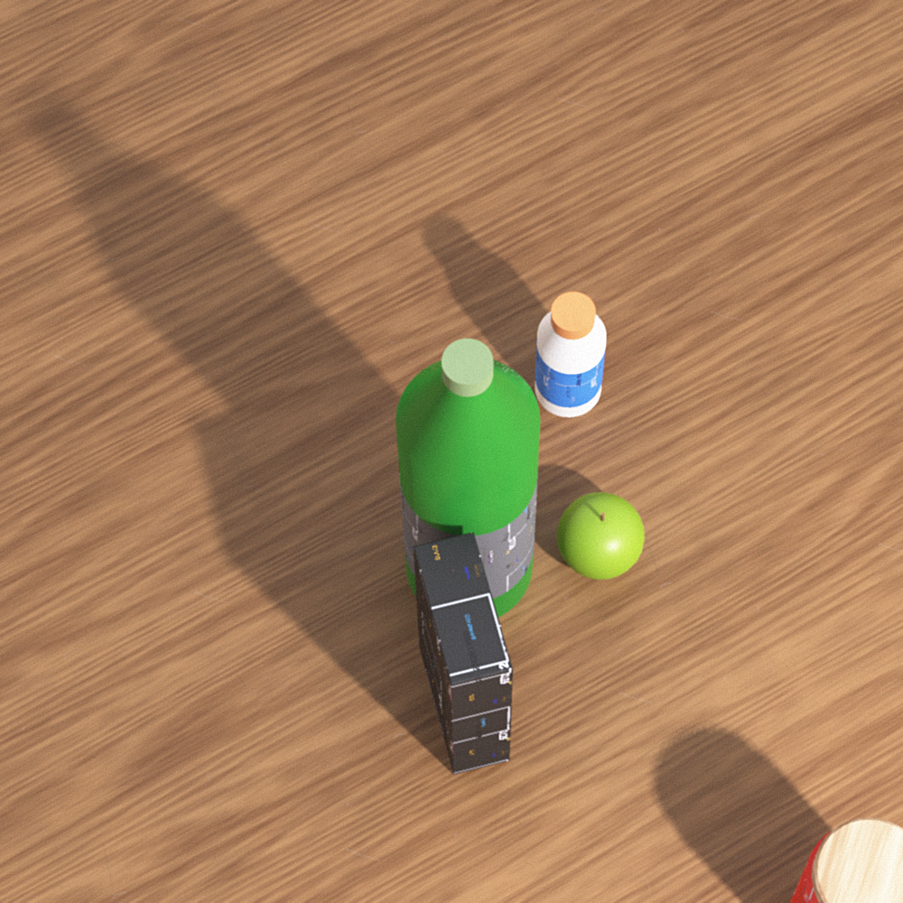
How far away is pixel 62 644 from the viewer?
1.723 m

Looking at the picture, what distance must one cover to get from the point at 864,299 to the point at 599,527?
290mm

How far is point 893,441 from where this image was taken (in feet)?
5.845

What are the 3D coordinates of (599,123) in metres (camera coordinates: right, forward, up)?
(0.111, 1.894, 0.246)

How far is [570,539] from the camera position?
1703mm

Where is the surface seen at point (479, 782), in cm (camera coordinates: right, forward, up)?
(1.8, 167.9, -22.0)

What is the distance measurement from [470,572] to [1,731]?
36.6cm

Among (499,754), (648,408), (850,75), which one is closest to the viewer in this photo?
(499,754)

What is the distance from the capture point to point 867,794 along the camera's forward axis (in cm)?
167.3

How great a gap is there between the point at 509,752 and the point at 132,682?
10.32 inches

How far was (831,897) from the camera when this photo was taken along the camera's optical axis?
151.0 cm

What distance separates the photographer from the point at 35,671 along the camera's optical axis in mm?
1715

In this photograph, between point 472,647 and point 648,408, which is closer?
point 472,647

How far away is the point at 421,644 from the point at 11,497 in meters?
0.314

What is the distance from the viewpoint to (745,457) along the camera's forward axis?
177.7 centimetres

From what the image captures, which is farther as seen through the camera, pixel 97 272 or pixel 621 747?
pixel 97 272

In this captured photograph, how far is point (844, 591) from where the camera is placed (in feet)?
5.689
